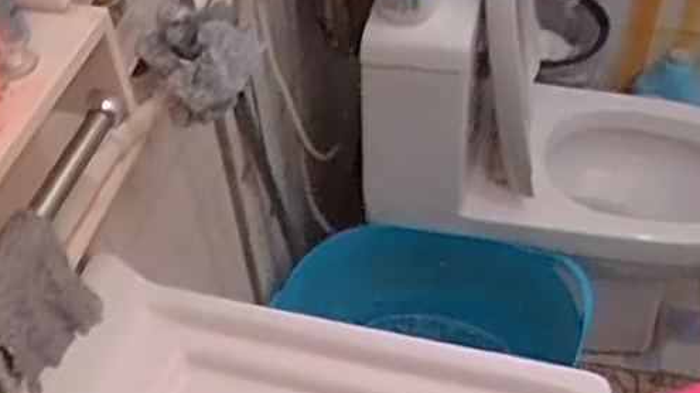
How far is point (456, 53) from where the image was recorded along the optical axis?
1181 mm

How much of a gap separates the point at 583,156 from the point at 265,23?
0.750 m

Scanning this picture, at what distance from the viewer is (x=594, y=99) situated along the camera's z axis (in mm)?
1621

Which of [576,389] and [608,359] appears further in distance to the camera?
[608,359]

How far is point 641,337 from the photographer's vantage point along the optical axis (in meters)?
1.722

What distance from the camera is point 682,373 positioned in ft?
5.537

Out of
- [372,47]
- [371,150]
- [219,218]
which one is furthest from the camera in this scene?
[371,150]

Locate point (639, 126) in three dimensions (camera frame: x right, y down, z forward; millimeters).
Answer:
(561, -137, 1639)

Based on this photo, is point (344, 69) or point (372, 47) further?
point (344, 69)

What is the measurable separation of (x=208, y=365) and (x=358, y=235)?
706 mm

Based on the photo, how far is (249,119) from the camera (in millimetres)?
1175

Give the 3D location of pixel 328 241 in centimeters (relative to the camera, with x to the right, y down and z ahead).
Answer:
(-3.7, 7.6, 143.5)

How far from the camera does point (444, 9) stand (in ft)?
3.867

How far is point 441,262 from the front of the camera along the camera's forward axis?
1490mm

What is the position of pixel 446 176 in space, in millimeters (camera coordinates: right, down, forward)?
(153, -33, 1342)

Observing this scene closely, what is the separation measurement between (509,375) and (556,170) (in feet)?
3.254

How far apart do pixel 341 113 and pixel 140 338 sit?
2.273 ft

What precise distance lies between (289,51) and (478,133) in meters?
0.319

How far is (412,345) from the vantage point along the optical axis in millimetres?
734

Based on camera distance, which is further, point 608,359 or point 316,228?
point 608,359

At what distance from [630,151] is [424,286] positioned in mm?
493

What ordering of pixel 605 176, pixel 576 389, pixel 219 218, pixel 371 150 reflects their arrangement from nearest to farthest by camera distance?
pixel 576 389
pixel 219 218
pixel 371 150
pixel 605 176

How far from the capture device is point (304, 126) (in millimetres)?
1355
